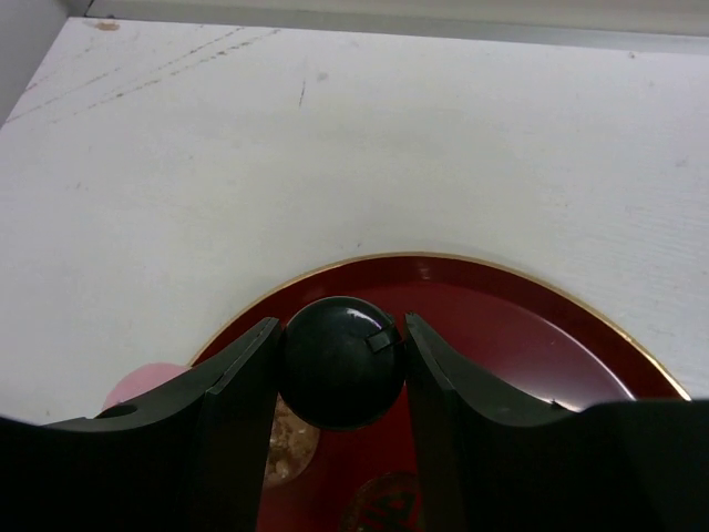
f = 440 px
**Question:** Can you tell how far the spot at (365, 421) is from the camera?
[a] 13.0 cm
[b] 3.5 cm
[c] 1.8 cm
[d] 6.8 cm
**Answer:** a

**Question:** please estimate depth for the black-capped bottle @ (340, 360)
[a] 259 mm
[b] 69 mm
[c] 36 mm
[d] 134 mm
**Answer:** d

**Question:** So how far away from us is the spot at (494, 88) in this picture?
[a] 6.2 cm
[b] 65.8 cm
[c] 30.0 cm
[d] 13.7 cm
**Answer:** c

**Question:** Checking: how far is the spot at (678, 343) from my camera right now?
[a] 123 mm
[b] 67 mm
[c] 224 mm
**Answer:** c

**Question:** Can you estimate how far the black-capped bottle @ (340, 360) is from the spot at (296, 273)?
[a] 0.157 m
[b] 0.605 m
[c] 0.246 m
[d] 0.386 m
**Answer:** a

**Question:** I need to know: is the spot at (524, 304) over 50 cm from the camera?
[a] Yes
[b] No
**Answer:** b

